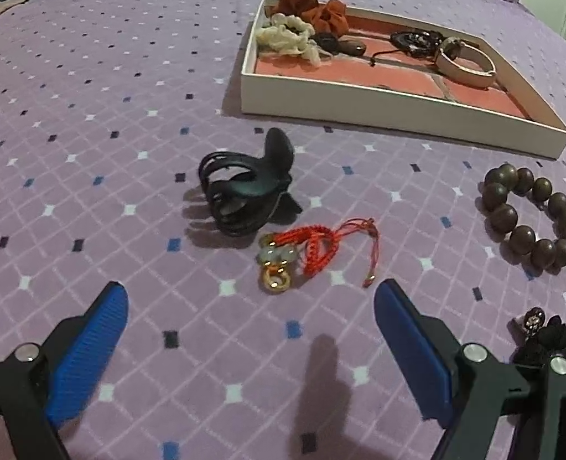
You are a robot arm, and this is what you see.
what is distance of the cream scrunchie @ (287, 37) to the camera
Report lengths in inches.
About 11.6 in
Can you tell me whether the purple bedspread @ (27, 134) or the orange scrunchie @ (312, 6) is closer to the camera?
The purple bedspread
Report the depth value at the tray @ (387, 106). Report lengths in inches.
About 9.4 in
Check which of point (86, 267) and point (30, 128) is farther from the camera.
Point (30, 128)
How far into the scene is point (257, 163), counting from the camera in inches?
About 6.5 in
